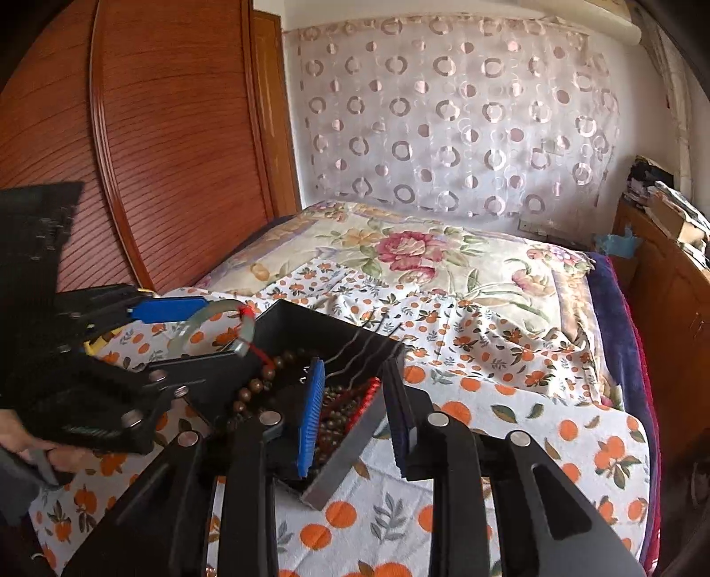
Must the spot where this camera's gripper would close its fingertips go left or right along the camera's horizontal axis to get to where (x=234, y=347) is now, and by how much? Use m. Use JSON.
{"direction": "left", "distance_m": 0.066}

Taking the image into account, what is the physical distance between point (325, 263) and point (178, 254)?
1.797 ft

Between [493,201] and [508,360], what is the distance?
150.0cm

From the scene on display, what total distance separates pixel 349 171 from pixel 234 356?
2056 millimetres

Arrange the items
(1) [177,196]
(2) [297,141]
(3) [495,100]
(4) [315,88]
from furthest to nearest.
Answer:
(2) [297,141] → (4) [315,88] → (3) [495,100] → (1) [177,196]

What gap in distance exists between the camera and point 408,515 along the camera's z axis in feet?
0.454

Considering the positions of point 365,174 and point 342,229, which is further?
point 365,174

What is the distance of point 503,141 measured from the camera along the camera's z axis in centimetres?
132.4

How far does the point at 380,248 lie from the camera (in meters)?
1.010

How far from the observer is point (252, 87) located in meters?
0.867

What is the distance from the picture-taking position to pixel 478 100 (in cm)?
123.6

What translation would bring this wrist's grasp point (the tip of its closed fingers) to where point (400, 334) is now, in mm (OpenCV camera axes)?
(109, 47, 513)

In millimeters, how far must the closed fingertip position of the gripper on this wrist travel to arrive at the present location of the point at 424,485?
109

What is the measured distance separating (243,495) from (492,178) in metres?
1.929

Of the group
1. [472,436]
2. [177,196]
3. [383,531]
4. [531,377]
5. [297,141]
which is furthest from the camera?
[297,141]

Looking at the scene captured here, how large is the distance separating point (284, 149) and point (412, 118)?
3.288 feet

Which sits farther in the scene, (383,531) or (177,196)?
(177,196)

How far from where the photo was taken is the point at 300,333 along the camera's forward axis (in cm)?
24.6

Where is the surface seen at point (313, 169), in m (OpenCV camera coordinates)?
(-0.331, -1.057, 2.029)

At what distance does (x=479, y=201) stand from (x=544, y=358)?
4.958ft

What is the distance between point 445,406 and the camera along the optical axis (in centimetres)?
20.5

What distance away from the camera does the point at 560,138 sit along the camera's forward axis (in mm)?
1107

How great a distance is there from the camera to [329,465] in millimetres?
130

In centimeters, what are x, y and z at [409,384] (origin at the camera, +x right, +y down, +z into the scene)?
(4.9, 7.4, 22.7)

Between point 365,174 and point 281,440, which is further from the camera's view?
point 365,174

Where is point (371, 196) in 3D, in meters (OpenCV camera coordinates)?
(0.135, -0.783, 1.973)

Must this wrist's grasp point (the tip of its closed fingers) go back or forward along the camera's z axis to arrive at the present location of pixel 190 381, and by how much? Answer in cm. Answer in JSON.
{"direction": "back", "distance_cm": 2.1}
